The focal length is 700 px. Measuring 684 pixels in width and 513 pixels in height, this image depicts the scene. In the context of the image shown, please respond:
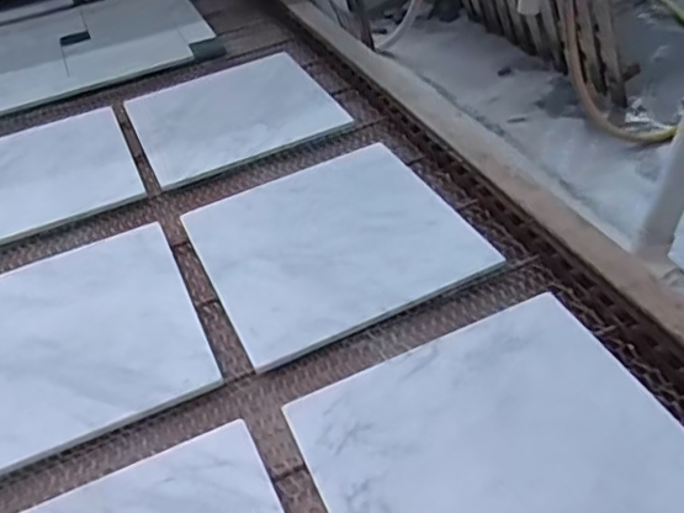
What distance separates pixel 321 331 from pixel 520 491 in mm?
257

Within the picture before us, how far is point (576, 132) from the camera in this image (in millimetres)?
2239

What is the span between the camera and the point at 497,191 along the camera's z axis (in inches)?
34.91

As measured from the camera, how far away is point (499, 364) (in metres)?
0.663

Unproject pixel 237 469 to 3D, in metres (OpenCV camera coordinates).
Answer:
(-0.093, 0.188, 0.617)

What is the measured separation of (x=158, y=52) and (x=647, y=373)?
40.68 inches

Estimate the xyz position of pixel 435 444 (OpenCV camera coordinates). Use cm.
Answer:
(8.3, 16.6, 61.8)

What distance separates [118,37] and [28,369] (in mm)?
866

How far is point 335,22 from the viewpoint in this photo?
52.08 inches

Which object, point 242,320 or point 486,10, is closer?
point 242,320

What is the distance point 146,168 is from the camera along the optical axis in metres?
1.011

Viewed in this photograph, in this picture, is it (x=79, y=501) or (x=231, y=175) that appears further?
(x=231, y=175)

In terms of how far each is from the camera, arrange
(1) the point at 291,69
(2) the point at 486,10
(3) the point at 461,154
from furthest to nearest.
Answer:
(2) the point at 486,10 → (1) the point at 291,69 → (3) the point at 461,154

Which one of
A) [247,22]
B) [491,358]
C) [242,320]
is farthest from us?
[247,22]

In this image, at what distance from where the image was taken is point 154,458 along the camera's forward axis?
2.083 feet

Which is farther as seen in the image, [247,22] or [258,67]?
[247,22]

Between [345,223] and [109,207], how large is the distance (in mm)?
348

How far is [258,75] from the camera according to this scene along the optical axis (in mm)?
1189

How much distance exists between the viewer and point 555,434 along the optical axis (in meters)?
0.604

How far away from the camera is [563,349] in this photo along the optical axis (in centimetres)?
66.6

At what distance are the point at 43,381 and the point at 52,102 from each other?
25.94 inches

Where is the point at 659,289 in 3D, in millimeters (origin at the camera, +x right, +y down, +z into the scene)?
(328, 34, 720)

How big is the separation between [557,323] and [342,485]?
267 millimetres
